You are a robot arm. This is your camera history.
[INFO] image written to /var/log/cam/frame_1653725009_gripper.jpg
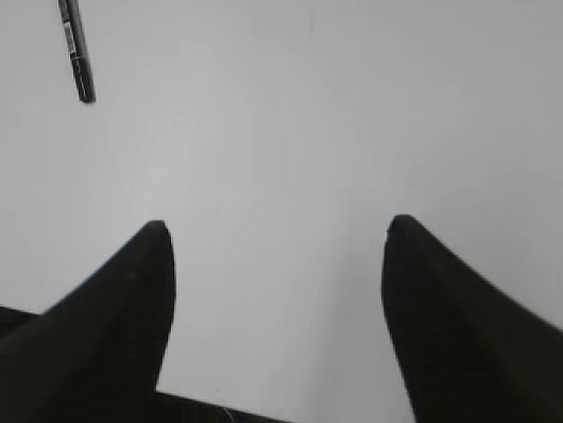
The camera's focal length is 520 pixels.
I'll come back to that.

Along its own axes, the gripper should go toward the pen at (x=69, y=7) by 131 millimetres to the left and 18 millimetres up.
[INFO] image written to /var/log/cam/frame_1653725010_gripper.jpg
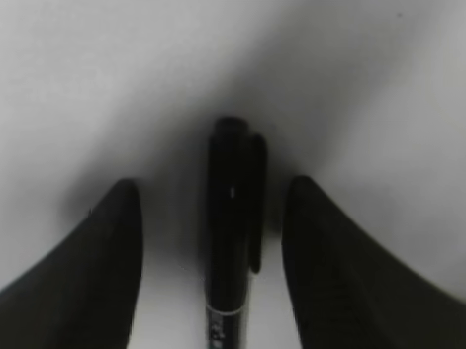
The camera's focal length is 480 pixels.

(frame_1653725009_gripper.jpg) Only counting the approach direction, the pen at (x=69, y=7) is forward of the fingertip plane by 250 millimetres.
